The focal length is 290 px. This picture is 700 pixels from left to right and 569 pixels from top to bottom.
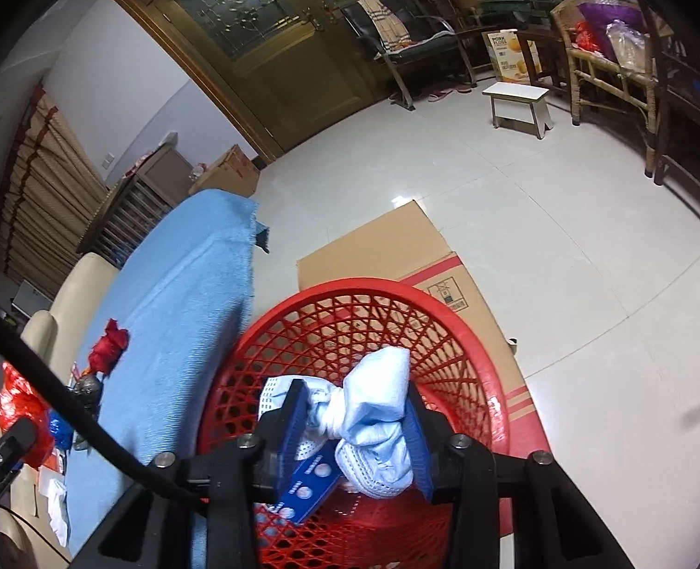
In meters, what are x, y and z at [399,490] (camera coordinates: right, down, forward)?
(0.021, 0.083, 0.093)

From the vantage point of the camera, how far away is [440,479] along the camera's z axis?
58 mm

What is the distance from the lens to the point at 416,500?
0.19 m

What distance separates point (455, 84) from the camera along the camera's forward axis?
172.8 centimetres

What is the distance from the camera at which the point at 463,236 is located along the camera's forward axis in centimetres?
92.2

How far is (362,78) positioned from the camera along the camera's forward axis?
6.519 ft

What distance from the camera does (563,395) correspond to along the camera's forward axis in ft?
1.65

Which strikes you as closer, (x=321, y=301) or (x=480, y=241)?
(x=321, y=301)

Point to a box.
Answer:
(509, 56)

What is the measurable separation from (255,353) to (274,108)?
2492 mm

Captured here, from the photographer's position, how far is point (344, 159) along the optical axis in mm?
1697

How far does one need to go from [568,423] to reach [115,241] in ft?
9.67

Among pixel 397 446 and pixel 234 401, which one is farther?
pixel 234 401

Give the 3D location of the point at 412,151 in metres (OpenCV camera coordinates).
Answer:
(0.331, -0.719, 1.391)

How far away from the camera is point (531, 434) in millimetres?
196

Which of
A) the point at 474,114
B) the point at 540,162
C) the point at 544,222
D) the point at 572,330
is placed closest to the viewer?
the point at 572,330

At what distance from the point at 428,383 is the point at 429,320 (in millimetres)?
97

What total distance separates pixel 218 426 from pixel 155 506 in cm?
19.5

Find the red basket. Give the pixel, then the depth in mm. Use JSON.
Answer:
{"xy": [460, 328], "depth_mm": 157}
